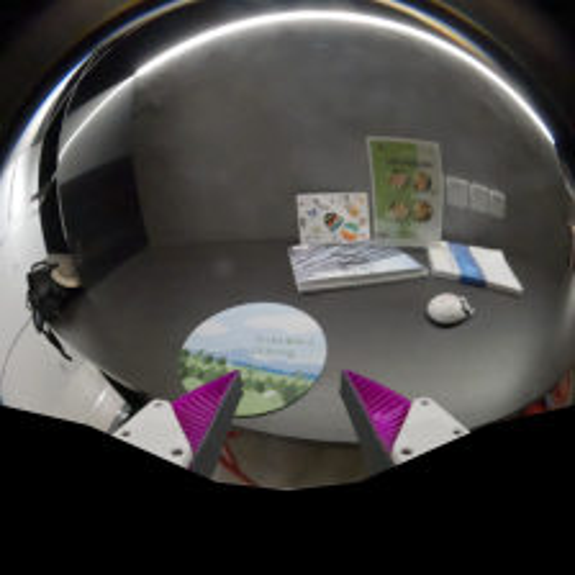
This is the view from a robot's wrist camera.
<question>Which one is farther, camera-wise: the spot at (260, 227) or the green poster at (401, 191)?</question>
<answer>The spot at (260, 227)</answer>
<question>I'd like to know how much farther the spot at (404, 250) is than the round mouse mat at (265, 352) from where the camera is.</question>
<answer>0.281m</answer>
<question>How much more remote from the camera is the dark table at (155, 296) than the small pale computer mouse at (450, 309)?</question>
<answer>0.186m</answer>
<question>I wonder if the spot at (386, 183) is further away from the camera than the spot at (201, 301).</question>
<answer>Yes</answer>
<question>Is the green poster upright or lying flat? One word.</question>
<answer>Upright</answer>
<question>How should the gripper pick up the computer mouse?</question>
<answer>Grip it gently by its two sides and lift it straight up.</answer>
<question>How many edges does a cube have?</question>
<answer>A cube has twelve edges.</answer>
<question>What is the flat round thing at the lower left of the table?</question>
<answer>a mouse mat with a landscape picture</answer>
